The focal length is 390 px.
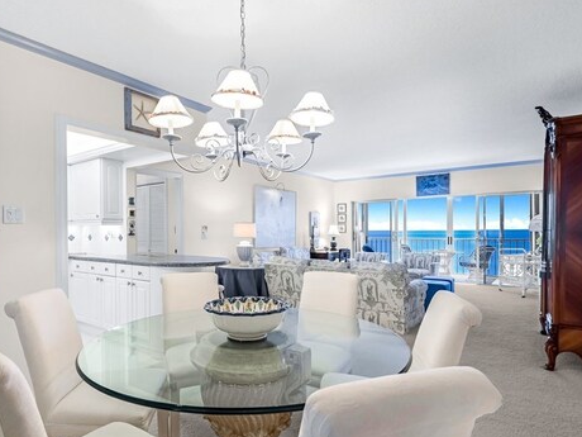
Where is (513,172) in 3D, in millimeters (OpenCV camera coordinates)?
(4437, -896, 8564)

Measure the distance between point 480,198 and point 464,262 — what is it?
56.4 inches

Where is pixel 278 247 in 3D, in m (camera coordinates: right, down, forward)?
(-0.26, 0.59, 7.82)

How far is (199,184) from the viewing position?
6.03m

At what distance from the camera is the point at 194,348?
1.73 meters

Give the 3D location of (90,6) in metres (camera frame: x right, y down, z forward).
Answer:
(-1.16, -1.21, 2.22)

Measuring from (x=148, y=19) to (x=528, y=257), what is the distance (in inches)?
308

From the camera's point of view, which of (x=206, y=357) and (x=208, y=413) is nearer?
(x=208, y=413)

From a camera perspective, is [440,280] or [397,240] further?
[397,240]

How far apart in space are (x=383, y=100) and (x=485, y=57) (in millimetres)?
1051

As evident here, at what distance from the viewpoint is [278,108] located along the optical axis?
13.7ft

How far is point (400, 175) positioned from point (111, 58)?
7805mm

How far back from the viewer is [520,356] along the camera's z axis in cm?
382

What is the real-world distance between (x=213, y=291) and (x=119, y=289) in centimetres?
174

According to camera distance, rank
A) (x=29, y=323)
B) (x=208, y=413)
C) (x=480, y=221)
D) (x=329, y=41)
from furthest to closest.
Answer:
(x=480, y=221) > (x=329, y=41) > (x=29, y=323) > (x=208, y=413)

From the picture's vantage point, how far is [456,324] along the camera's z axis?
59.0 inches

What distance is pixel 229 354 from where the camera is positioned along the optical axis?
1.64 metres

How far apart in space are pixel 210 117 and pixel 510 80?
288 cm

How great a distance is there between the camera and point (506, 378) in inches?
129

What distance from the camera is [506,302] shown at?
666cm

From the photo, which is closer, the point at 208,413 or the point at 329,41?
the point at 208,413

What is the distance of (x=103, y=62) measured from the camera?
9.46 feet

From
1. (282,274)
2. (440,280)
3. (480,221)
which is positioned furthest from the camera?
(480,221)
